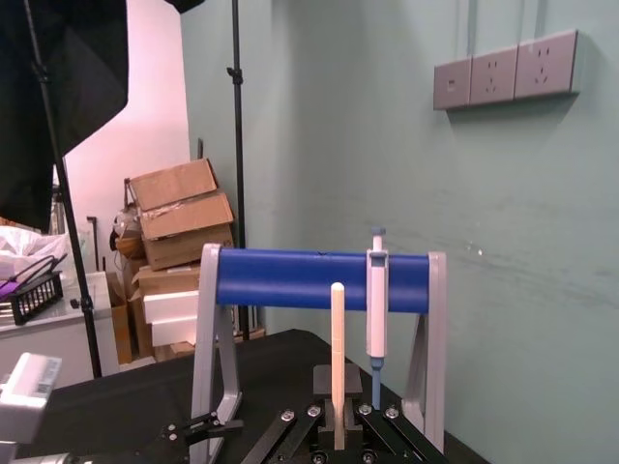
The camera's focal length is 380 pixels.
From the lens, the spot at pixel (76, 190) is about 223.9 centimeters away.
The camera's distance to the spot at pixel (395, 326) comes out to 101.0 centimeters.
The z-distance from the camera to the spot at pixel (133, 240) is 197.9 centimeters.
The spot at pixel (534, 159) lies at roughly 66.6 centimeters from the camera.
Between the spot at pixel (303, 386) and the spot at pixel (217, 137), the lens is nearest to the spot at pixel (303, 386).
